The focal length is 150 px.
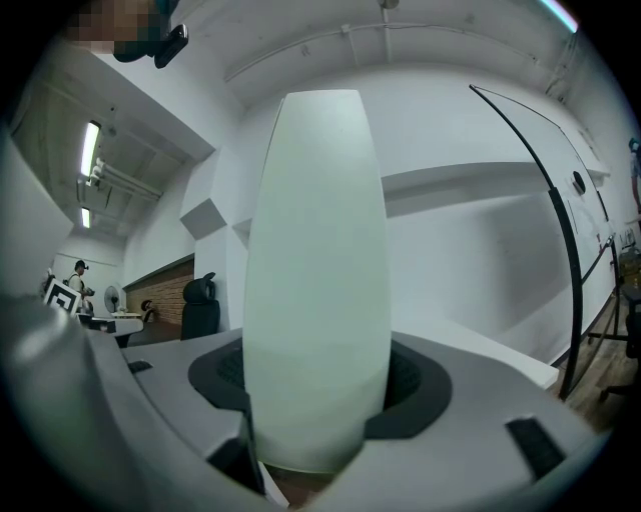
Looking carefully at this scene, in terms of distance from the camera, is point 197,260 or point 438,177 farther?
point 197,260

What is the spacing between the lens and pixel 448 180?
67.6 cm

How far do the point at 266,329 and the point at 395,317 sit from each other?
2.505 ft

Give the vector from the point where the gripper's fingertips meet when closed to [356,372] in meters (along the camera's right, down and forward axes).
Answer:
(0.025, 0.008, -0.042)

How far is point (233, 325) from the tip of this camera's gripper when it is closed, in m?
0.876

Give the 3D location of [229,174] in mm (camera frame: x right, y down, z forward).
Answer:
(-682, -587, 955)

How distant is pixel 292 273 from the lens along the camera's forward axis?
0.074 meters

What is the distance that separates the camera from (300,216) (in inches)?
3.15

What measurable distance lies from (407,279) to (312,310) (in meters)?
0.754

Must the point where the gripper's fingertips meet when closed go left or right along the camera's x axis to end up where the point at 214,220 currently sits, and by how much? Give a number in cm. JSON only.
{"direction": "left", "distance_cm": 69.3}

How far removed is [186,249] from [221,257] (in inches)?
26.63

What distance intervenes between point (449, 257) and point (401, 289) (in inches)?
11.99

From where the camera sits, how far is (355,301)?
0.072 meters

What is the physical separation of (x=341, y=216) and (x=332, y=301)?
0.147 ft

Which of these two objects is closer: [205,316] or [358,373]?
[358,373]

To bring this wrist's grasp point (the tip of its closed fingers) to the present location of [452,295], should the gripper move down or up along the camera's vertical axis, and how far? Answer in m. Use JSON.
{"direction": "down", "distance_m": 0.157}

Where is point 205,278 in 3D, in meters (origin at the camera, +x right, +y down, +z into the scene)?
(-0.584, 0.129, 0.652)

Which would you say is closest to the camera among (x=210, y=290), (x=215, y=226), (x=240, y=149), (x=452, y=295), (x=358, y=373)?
(x=358, y=373)

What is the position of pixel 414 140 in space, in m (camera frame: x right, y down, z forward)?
(0.495, -0.602, 0.622)

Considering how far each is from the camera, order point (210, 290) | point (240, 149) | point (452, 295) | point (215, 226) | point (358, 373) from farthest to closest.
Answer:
point (240, 149)
point (215, 226)
point (210, 290)
point (452, 295)
point (358, 373)

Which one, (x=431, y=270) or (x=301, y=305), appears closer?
(x=301, y=305)

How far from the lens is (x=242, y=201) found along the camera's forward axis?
894 millimetres

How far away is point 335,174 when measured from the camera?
0.085m

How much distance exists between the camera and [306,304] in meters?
0.072

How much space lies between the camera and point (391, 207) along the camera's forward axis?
774 mm

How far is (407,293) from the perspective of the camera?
2.203 ft
